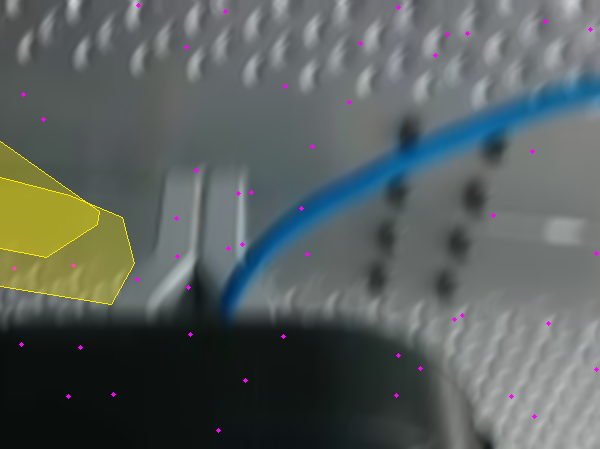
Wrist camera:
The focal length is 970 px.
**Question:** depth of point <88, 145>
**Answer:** 377 millimetres.

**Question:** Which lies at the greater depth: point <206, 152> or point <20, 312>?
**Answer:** Point <20, 312>.

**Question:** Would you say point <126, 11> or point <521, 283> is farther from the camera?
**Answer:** Point <521, 283>.

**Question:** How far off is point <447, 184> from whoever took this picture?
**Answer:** 379 millimetres.

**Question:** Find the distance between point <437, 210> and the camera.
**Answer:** 391 millimetres.

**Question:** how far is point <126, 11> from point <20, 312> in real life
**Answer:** 206 millimetres.

